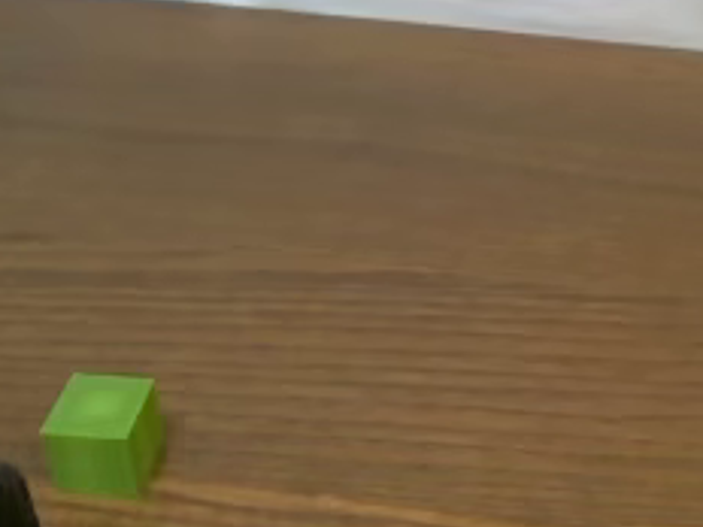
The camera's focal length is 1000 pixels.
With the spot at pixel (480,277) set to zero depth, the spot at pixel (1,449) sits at -2.8in.
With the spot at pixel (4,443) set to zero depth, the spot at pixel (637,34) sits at 10.4in.
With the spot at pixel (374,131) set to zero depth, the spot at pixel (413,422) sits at -6.8in.
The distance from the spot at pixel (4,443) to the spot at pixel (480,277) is 7.3in.
